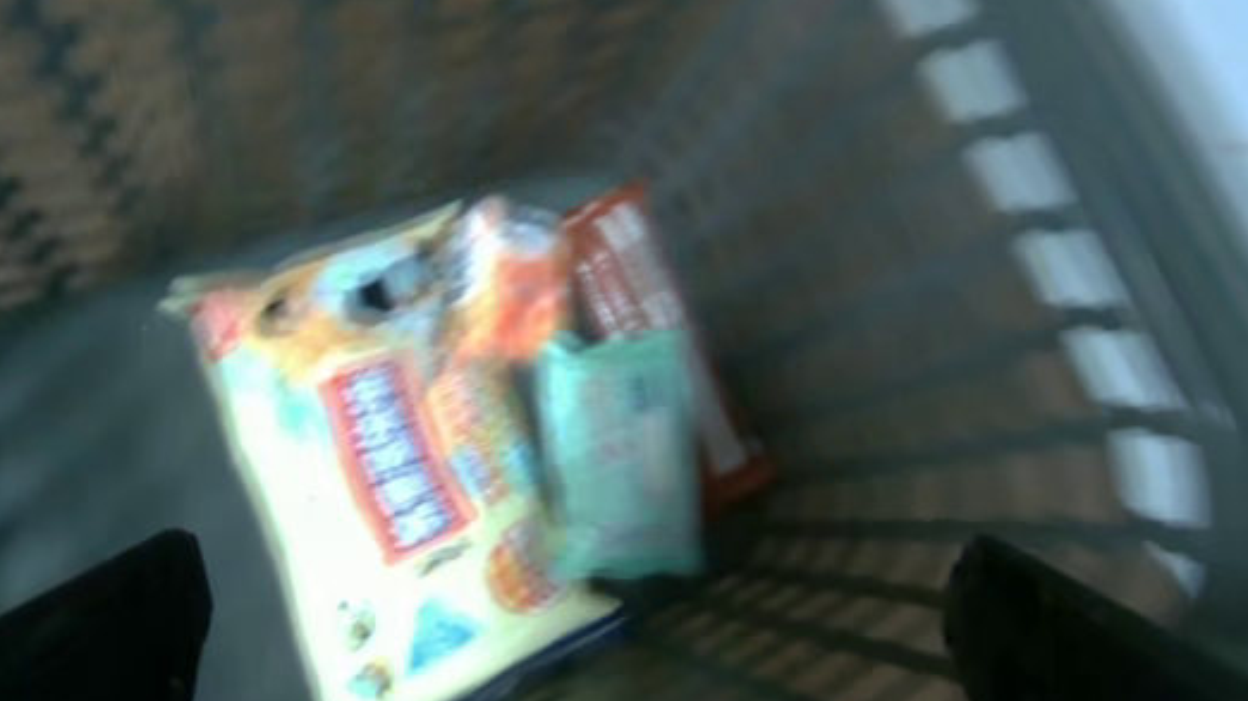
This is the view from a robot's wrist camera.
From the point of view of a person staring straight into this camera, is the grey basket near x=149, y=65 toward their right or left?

right

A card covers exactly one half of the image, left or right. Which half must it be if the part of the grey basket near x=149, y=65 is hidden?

left

